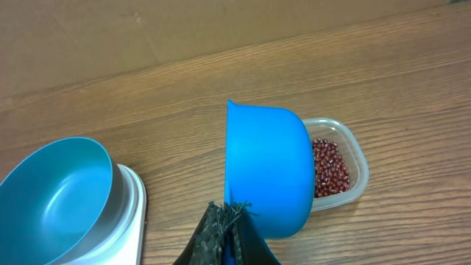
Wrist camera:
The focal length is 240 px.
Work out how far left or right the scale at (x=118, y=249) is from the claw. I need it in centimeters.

left by 15.6

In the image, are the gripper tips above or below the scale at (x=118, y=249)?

above

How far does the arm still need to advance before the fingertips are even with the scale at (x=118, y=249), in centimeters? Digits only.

15.2

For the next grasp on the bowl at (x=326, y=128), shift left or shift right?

right

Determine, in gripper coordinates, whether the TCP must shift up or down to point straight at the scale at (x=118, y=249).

down

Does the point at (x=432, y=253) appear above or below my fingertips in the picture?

below

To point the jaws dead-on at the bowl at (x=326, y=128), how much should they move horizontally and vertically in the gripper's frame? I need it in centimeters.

right by 12.6 / down by 6.1

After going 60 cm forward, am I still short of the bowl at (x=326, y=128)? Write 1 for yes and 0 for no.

0

